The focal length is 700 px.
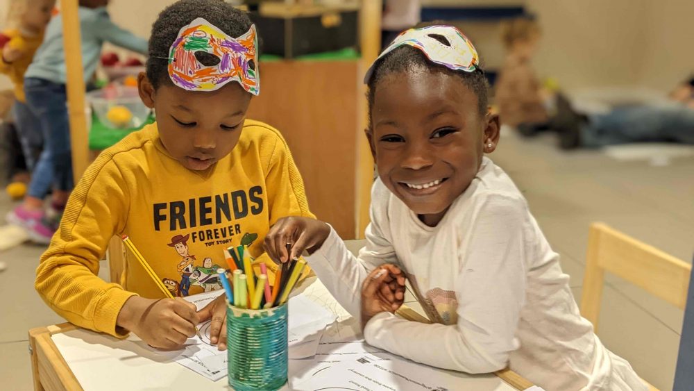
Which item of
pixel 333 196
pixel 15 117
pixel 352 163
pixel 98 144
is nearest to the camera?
pixel 333 196

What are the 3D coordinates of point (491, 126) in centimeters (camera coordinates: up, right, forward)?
(9, 19, 92)

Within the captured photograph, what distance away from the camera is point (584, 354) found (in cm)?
96

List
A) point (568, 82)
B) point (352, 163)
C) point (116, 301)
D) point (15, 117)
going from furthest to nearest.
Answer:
1. point (568, 82)
2. point (15, 117)
3. point (352, 163)
4. point (116, 301)

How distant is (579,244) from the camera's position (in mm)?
2750

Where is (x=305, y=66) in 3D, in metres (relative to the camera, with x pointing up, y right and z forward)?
(0.39, -0.12, 2.13)

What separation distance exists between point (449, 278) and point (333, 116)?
1.17 meters

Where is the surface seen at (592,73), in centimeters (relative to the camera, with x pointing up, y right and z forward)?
(89, 180, 516)

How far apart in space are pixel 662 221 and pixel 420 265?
2.46m

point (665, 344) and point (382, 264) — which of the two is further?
point (665, 344)

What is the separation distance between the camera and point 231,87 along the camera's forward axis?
97 cm

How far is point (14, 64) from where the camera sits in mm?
2223

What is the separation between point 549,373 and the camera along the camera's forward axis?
96 centimetres

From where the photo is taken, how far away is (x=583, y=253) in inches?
102

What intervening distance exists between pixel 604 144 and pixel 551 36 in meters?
1.03

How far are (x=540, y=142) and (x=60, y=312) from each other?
390 centimetres

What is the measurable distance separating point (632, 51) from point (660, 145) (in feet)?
3.59

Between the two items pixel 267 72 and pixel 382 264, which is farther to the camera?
pixel 267 72

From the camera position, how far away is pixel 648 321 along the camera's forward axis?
85.0 inches

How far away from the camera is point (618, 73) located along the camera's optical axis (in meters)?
5.23

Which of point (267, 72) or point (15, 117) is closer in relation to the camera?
point (267, 72)

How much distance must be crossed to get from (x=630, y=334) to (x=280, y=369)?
159 cm

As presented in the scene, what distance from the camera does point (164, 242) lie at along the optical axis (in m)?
1.06
